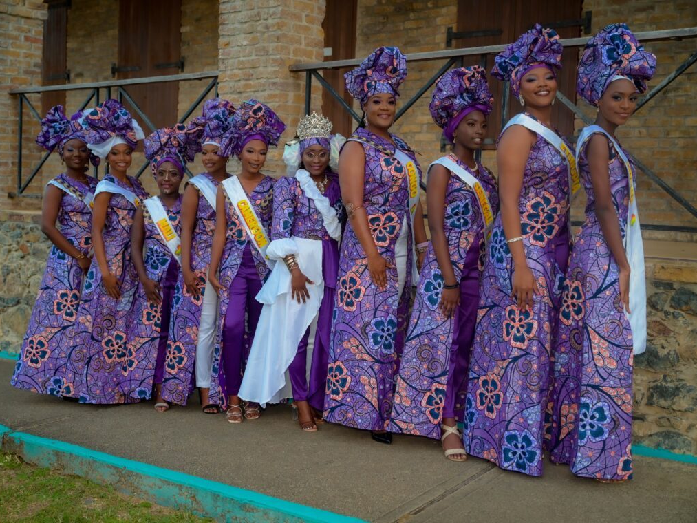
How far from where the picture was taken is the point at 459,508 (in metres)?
3.63

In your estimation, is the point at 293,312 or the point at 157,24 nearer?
the point at 293,312

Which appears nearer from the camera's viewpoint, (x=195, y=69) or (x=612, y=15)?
(x=612, y=15)

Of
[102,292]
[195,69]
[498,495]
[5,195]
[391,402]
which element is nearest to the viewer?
[498,495]

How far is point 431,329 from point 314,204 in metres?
1.00

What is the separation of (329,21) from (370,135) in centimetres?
550

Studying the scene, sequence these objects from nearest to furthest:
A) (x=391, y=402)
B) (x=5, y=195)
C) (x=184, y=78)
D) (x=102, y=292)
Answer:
(x=391, y=402)
(x=102, y=292)
(x=184, y=78)
(x=5, y=195)

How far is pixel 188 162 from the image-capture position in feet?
18.4

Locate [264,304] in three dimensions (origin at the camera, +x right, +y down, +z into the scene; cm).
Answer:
(-49, 25, 484)

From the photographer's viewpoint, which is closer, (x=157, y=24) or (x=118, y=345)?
(x=118, y=345)

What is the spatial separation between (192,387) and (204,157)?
1466 millimetres

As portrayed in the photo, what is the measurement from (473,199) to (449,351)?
31.3 inches

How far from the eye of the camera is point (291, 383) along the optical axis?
16.1 ft

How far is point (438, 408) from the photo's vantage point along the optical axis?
4.34 meters

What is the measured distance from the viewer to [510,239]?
12.8ft

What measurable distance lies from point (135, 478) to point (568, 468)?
2131 mm

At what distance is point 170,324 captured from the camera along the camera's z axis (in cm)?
532

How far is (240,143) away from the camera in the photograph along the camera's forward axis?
16.3 feet

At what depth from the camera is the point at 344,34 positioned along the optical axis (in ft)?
31.0

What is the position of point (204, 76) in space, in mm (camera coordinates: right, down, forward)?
(-1162, -1491, 6697)

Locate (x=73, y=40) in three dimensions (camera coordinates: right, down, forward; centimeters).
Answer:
(-419, -337, 1268)

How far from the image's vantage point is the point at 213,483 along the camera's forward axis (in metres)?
3.90

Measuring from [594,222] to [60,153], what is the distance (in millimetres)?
3665
